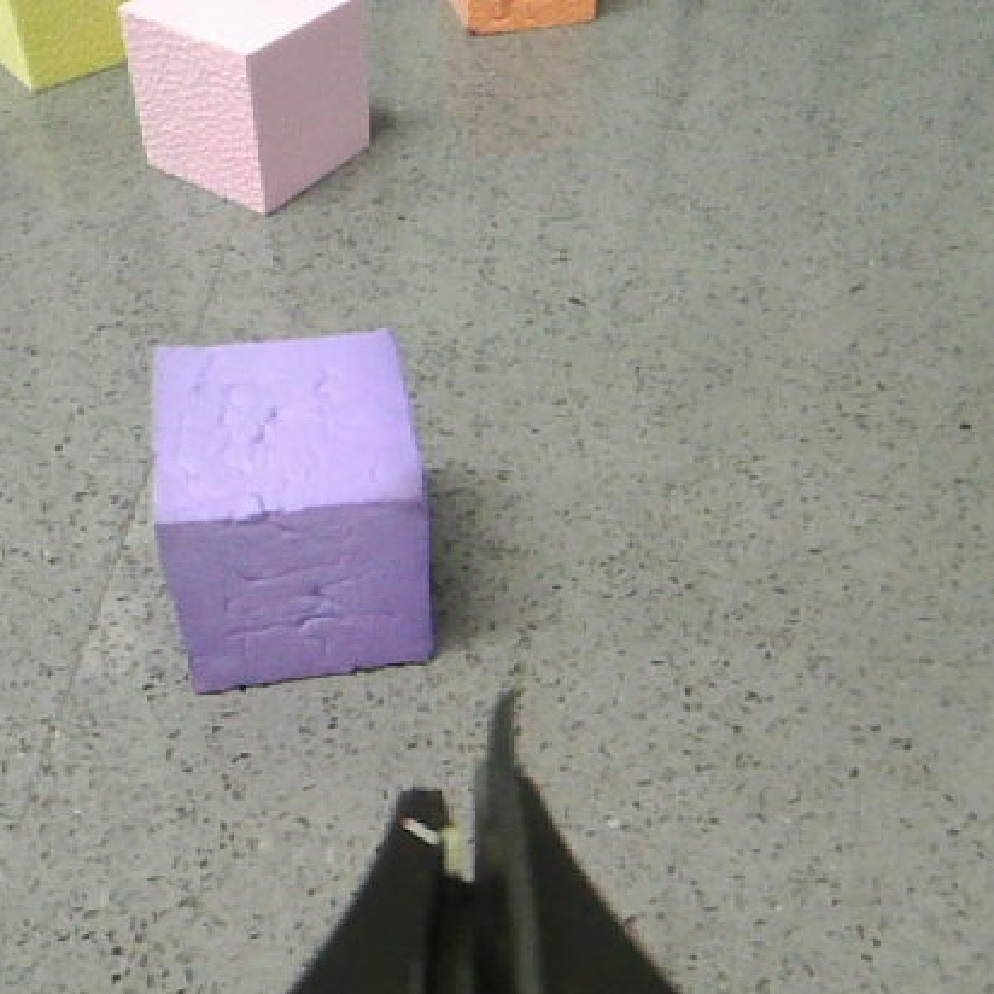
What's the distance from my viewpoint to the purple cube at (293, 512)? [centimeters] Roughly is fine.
Roughly 25 cm
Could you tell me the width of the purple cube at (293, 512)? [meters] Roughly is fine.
Roughly 0.06 m
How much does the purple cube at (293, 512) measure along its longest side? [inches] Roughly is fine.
Roughly 3 in
